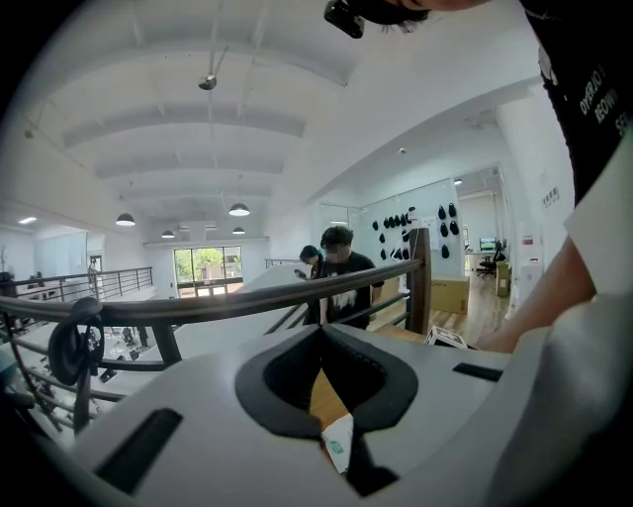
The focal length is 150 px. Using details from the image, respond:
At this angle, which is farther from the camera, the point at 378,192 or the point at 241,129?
the point at 378,192

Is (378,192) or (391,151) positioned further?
(378,192)

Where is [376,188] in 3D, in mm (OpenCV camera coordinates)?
(1468, -1615, 3490)

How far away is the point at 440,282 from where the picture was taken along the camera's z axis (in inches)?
78.95

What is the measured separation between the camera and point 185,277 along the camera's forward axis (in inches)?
189.86

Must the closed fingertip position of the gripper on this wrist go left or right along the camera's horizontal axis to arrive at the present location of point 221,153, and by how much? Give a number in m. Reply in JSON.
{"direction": "left", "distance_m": 2.297}

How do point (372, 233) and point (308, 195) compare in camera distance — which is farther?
point (372, 233)

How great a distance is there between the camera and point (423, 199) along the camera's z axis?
8.332ft

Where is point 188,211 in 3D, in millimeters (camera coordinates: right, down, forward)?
(-4632, -1453, 4236)

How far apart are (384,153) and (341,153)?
1.955 feet

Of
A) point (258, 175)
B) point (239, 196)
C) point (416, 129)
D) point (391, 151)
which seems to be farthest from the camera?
point (239, 196)

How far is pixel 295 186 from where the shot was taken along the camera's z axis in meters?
3.090

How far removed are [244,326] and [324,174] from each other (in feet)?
7.880

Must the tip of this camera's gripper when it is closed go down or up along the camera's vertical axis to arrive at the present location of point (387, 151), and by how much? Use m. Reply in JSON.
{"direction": "up", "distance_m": 1.105}

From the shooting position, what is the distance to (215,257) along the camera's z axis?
5.123 metres

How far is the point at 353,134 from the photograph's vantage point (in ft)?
4.940

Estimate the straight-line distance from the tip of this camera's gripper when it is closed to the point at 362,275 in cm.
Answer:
63.2

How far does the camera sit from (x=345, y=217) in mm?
3948

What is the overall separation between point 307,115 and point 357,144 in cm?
163.1

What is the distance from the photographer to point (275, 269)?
1935 mm

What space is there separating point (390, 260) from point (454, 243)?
1.457m

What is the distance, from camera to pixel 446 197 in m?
2.154

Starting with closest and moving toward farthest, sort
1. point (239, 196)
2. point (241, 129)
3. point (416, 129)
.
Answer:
point (416, 129), point (241, 129), point (239, 196)

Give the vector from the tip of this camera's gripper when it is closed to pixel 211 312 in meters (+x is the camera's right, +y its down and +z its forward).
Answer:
(-0.343, 0.135, 0.279)

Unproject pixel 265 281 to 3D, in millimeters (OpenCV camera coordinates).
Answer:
(-684, 383, 1851)

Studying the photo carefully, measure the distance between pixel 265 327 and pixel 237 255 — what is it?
455.8 cm

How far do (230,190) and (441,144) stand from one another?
220.73 inches
